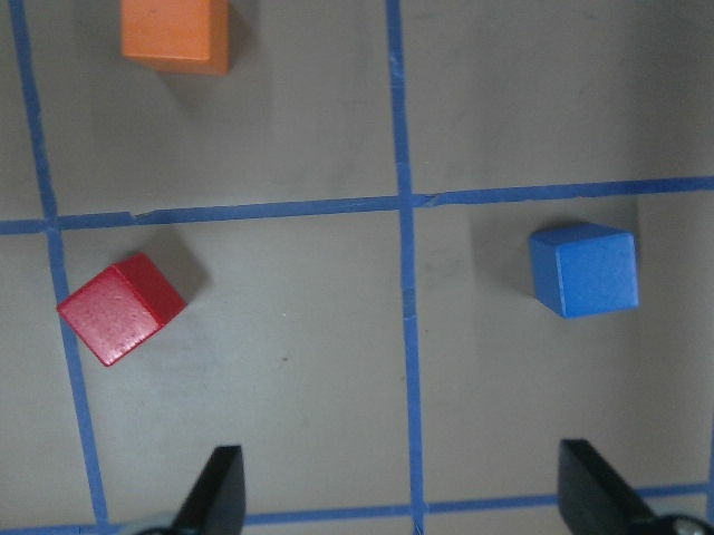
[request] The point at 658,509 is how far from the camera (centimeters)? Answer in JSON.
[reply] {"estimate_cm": 41.5}
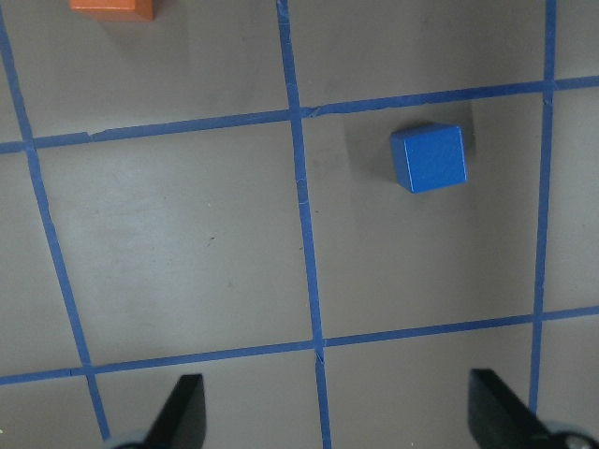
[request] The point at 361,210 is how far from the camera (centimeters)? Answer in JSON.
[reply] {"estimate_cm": 42.9}
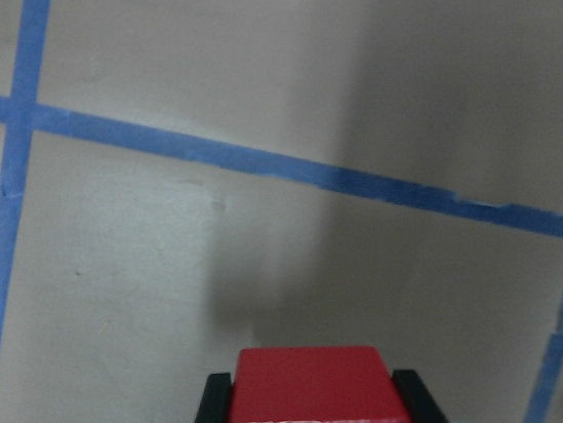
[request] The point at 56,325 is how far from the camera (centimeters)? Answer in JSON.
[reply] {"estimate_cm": 21.2}
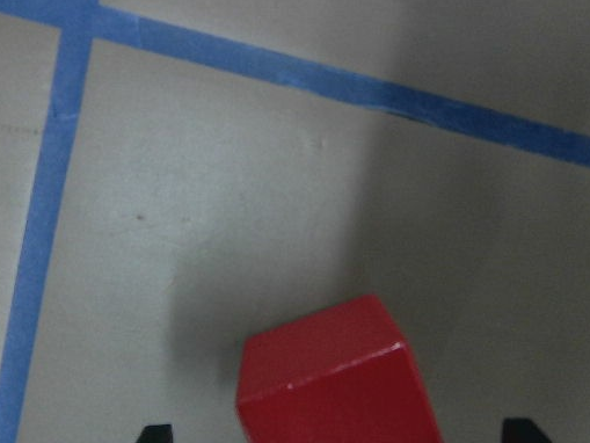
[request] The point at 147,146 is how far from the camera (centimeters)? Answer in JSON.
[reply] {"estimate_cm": 17.5}
